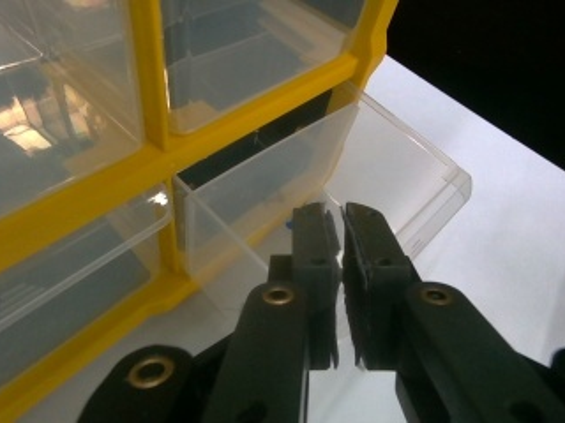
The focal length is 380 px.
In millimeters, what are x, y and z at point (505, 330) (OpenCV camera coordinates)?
(157, 84, 261)

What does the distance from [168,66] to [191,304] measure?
0.152 metres

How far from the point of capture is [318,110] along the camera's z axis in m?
0.214

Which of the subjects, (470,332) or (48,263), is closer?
(470,332)

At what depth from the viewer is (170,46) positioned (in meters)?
0.115

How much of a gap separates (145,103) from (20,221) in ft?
0.168

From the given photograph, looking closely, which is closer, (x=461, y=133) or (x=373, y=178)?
(x=373, y=178)

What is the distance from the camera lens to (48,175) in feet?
0.393

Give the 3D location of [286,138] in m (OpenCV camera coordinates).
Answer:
(0.002, -0.036, 0.187)

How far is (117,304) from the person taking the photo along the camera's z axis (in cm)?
19.9

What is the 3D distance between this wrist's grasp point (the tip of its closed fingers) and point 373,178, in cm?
13.0

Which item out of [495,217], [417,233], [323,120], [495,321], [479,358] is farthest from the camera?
[495,217]

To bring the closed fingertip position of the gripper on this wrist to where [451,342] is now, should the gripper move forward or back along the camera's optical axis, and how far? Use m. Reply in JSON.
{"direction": "back", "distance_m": 0.053}

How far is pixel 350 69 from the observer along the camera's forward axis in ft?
0.671

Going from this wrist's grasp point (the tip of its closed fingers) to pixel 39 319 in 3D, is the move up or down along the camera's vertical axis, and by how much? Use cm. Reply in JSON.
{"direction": "down", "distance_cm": 3.7}

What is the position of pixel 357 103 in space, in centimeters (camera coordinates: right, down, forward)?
(4.2, -6.1, 21.2)

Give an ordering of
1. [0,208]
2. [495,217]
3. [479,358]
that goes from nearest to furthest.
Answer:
[479,358] < [0,208] < [495,217]

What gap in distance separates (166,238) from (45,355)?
7.5 cm

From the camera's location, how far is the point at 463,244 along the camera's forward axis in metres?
0.300

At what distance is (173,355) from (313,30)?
15.2 centimetres

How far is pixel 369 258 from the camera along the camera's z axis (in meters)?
0.081

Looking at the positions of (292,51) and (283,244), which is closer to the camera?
(292,51)

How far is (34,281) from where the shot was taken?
125mm

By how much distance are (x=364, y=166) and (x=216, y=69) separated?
0.402ft

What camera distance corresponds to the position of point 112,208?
134 mm

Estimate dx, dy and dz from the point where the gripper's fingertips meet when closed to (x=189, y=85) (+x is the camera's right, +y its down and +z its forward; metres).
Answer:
(-0.045, -0.050, 0.018)

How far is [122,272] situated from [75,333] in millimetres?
38
